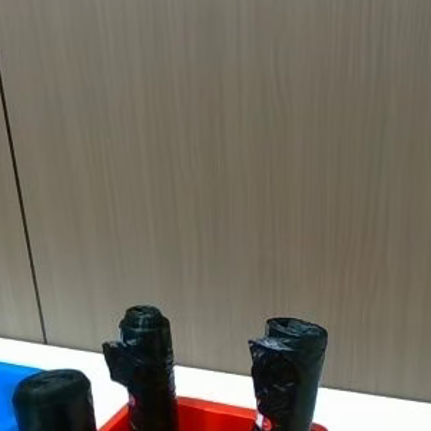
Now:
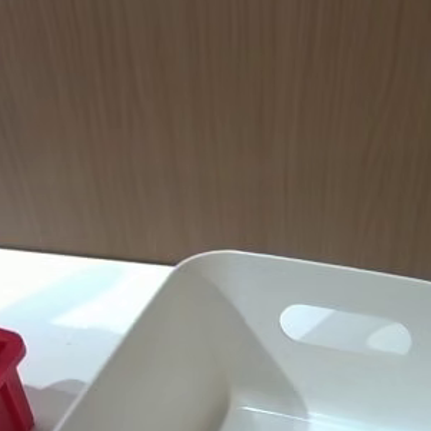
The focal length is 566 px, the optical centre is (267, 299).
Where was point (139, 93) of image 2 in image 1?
[385, 265]
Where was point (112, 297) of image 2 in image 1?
[344, 418]
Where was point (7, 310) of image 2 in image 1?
hidden
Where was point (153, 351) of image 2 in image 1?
out of view
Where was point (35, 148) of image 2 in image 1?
[294, 301]
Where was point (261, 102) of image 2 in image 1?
out of view
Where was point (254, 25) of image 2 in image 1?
out of view
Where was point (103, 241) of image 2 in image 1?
[331, 375]
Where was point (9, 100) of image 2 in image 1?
[284, 267]
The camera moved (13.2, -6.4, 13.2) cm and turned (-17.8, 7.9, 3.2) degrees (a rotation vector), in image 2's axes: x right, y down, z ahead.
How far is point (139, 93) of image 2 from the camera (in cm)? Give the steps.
Match in image 1: (385, 265)
Lens distortion: small
Corrected for the turn = (385, 265) rotated by (17.8, -7.9, -3.2) degrees = (303, 77)
Shift in x = 303 - 139 = 164 px
Pixels from centre = 303 - 267 = 36 px
Depth = (focal length × move right - pixels from centre × move ahead) / shift = (566 × 13.2 - 36 × 13.2) / 164 = (7471.2 - 475.2) / 164 = 6996 / 164 = 42.7 cm
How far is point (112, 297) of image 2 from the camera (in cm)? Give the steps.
Match in image 1: (344, 418)
Lens distortion: small
Corrected for the turn = (344, 418) rotated by (17.8, -7.9, -3.2) degrees = (266, 238)
Shift in x = 266 - 112 = 154 px
Pixels from centre = 266 - 267 = -1 px
Depth = (focal length × move right - pixels from centre × move ahead) / shift = (566 × 13.2 - (-1) × 13.2) / 154 = (7471.2 - (-13.2)) / 154 = 7484.4 / 154 = 48.6 cm
